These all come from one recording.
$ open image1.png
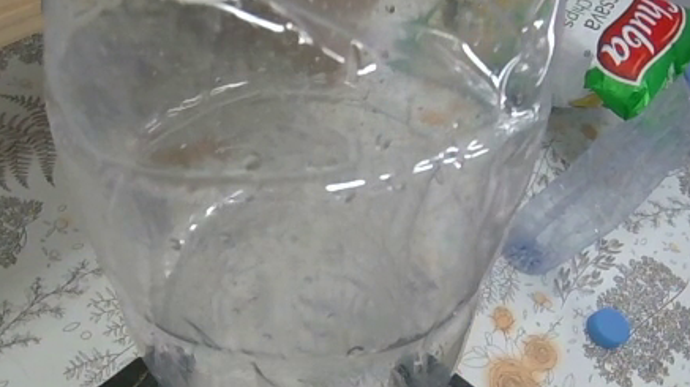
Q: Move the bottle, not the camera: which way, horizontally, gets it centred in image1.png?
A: left
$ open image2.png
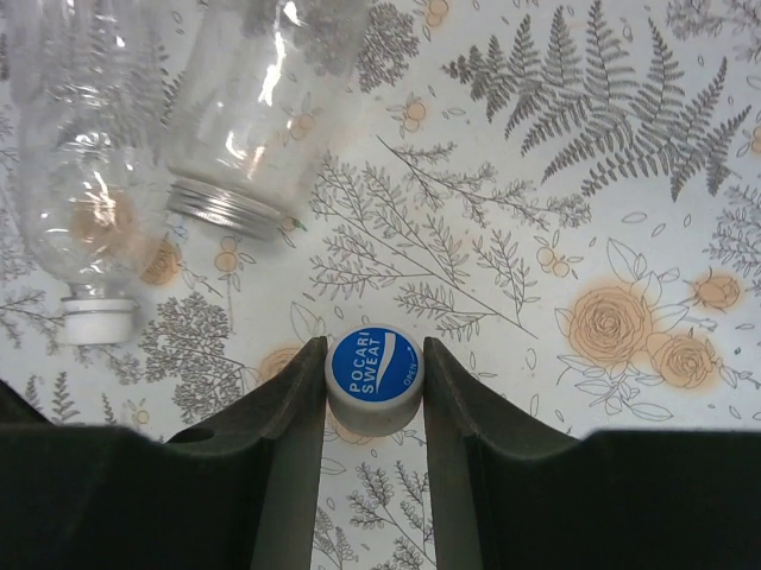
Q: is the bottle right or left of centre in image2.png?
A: left
